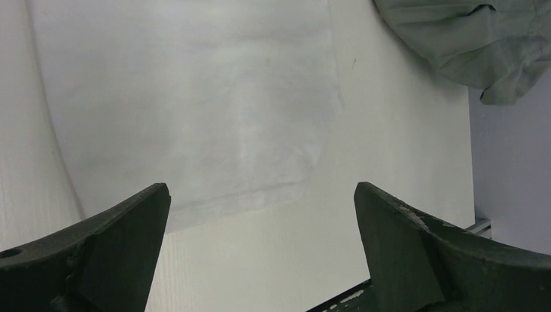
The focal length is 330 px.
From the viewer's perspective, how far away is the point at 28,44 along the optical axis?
224 mm

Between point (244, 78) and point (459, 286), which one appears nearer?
point (459, 286)

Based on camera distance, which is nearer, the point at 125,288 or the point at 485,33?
the point at 125,288

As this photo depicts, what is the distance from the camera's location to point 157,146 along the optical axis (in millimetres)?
282

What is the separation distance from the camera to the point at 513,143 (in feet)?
2.287

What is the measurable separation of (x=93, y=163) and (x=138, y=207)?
0.557 feet

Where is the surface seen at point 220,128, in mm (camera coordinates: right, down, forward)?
(-54, -27, 320)

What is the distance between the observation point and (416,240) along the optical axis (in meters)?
0.090

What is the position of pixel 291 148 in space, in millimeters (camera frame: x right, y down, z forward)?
(18, -9, 372)

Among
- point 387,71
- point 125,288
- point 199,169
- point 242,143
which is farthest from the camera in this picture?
point 387,71

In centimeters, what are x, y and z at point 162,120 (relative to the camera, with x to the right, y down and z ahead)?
(-10.0, -3.2, 28.5)

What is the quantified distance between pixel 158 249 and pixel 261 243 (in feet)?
0.759

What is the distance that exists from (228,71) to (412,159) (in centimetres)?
36.1

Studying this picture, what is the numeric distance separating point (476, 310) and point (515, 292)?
13 mm

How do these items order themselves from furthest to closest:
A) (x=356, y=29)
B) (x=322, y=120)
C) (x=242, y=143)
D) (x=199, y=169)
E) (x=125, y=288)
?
(x=356, y=29) → (x=322, y=120) → (x=242, y=143) → (x=199, y=169) → (x=125, y=288)

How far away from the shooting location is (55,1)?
0.759 feet

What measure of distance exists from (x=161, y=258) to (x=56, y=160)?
0.391 ft

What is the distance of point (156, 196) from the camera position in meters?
0.130

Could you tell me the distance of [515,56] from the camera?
0.520 meters

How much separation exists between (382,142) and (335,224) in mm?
152

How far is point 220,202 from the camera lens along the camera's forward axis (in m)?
0.321

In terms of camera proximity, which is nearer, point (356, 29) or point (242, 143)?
point (242, 143)

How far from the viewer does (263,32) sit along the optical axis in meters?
0.351
